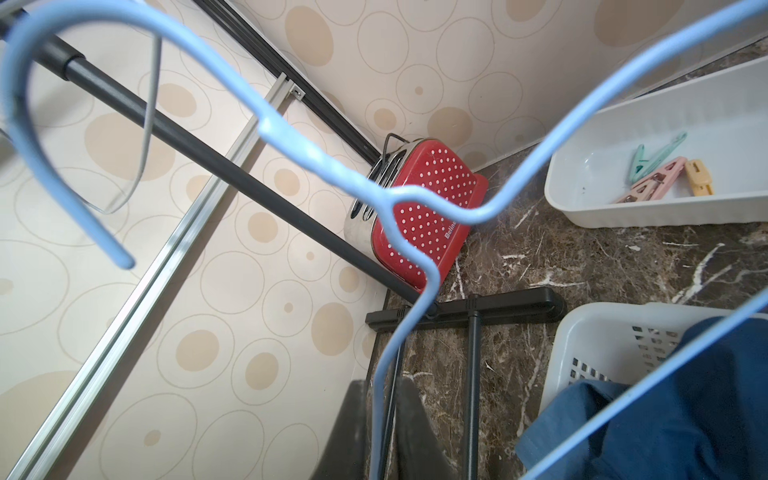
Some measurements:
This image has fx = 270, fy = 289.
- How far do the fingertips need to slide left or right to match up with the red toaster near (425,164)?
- right: 8.0 cm
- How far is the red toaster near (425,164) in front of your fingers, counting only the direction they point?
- approx. 42.7 cm
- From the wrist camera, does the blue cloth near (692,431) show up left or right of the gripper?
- right
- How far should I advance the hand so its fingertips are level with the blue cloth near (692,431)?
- approx. 4.0 cm
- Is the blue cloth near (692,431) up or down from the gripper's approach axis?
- down
